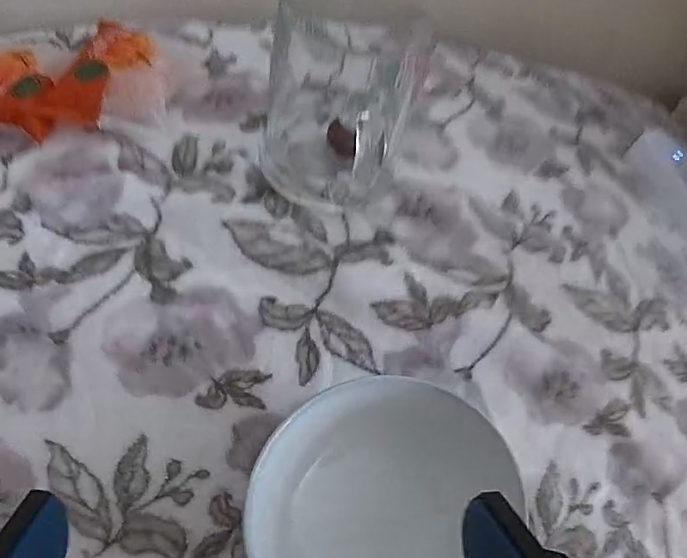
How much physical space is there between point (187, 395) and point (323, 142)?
142mm

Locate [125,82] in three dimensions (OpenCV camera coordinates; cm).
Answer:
(-12.8, -12.5, 29.0)

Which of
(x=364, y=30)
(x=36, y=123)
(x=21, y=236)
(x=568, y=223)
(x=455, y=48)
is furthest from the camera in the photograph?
(x=455, y=48)

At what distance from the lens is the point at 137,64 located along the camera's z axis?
296 mm

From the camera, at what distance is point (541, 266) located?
321 mm

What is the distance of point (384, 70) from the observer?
9.07 inches

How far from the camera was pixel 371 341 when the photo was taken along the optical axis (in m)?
0.272

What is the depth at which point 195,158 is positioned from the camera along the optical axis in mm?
308

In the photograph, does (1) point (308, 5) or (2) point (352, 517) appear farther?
(1) point (308, 5)

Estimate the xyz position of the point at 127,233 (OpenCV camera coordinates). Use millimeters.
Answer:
(-118, -28, 275)

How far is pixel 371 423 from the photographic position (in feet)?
0.702

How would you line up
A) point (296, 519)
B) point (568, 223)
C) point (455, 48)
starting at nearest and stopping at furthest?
point (296, 519) < point (568, 223) < point (455, 48)

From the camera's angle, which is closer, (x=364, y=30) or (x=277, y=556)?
(x=277, y=556)

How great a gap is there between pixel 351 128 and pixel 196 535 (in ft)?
0.656

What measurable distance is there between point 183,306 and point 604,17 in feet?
1.568

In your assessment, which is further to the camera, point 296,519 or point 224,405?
point 224,405

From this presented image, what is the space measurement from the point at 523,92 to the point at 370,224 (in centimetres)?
22.2

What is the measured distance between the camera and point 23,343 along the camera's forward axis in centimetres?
23.4

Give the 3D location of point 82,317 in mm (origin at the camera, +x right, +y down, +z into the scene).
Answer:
(-134, 18, 247)

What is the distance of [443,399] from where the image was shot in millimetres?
211

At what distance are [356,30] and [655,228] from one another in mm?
289

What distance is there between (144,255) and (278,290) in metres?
0.075

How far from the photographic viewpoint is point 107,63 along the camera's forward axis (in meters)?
0.292
